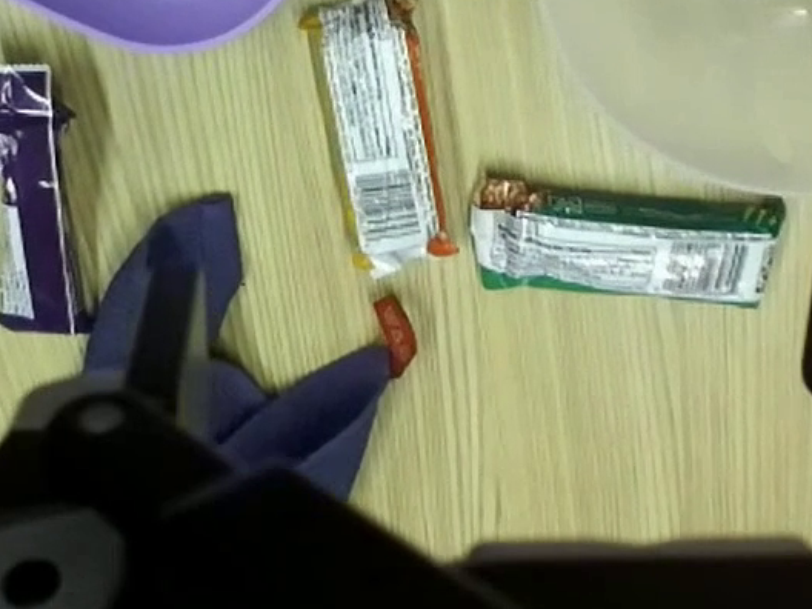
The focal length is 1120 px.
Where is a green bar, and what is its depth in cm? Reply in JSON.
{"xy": [625, 242], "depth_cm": 47.4}
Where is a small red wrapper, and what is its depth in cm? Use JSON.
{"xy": [394, 336], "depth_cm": 51.0}
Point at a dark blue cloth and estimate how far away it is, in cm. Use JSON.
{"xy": [286, 425], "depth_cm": 53.9}
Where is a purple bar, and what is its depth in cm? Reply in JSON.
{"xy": [25, 193], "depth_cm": 47.5}
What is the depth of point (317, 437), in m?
0.534
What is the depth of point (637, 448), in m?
0.549
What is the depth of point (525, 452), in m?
0.556
